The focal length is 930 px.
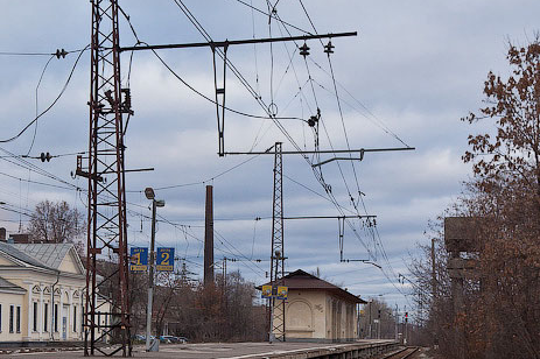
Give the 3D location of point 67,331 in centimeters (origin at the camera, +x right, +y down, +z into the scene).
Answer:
(-1471, 1103, 6628)

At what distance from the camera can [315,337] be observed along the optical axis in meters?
65.9

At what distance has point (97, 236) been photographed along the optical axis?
23.4 m

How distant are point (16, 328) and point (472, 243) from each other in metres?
38.7

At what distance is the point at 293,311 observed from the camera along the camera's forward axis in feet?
219

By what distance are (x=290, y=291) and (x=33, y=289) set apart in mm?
18074

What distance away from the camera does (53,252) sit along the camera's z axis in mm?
67998

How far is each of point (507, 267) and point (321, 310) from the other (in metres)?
42.9

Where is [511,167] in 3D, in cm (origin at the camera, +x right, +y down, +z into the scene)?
(597, -28, 2360)

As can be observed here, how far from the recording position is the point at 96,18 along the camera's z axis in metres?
24.0

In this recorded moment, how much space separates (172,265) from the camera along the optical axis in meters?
30.0

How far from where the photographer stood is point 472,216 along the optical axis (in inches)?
1043

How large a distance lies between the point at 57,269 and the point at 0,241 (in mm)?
5323

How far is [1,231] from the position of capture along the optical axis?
248 ft

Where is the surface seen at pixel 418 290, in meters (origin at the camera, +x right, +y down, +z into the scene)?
(6.61, 5.00, 41.94)

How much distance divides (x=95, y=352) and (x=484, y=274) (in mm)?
11004

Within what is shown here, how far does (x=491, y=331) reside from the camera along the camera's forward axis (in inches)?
1044
